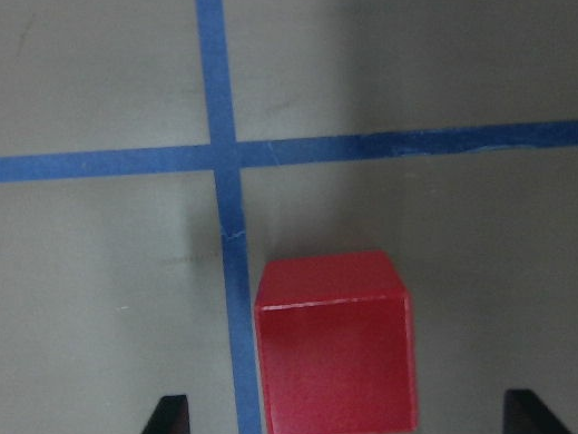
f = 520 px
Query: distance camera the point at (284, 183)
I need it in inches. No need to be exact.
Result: About 8 inches
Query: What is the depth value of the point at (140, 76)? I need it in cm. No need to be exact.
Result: About 19 centimetres
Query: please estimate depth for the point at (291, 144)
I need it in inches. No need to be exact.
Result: About 8 inches
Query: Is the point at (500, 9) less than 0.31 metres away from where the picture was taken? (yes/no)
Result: Yes
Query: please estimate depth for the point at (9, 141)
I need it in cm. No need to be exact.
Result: About 20 centimetres
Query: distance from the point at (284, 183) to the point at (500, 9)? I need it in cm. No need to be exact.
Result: About 10 centimetres
